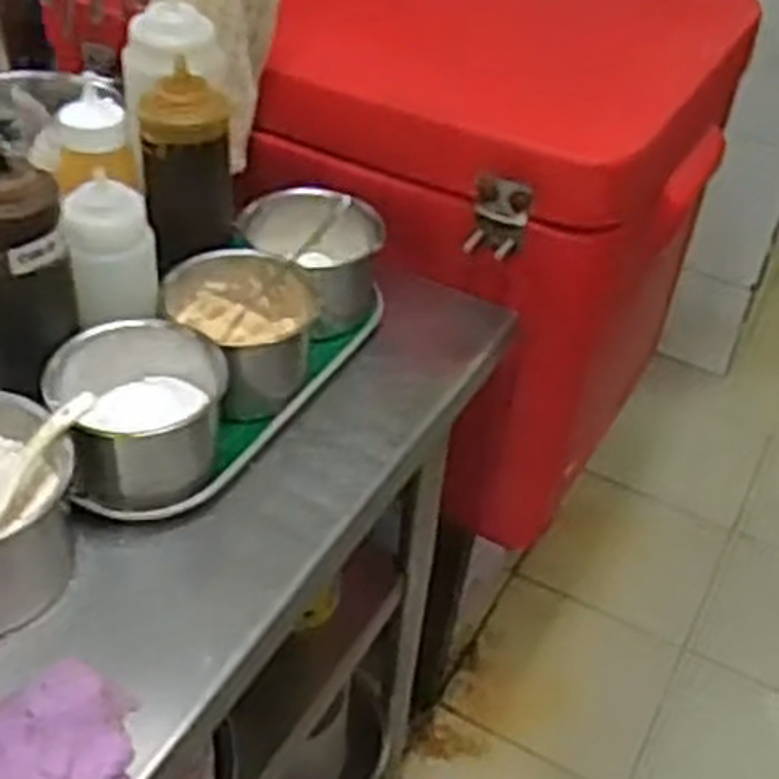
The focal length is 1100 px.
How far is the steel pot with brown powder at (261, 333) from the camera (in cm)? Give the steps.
Edge pixels: (239, 249), (239, 420)
Real span ≈ 13.4 cm
Apparent span = 420 − 249 = 171 px
Depth = focal length × real span ÷ apparent span = 1100 × 13.4 ÷ 171 = 86.2 cm
